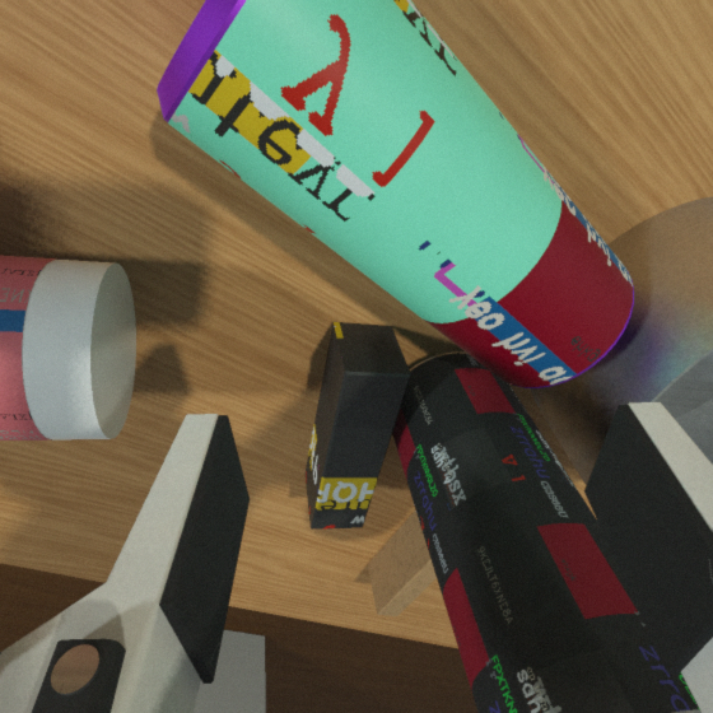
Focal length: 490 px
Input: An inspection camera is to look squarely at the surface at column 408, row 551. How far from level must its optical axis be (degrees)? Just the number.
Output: 0
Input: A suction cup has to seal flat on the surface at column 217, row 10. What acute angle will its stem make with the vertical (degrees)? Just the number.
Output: 45
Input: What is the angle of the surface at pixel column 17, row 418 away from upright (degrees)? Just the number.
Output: 83
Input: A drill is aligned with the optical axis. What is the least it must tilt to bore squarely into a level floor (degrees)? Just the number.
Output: 38
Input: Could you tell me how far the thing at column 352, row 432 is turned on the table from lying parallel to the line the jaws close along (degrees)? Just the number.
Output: 78
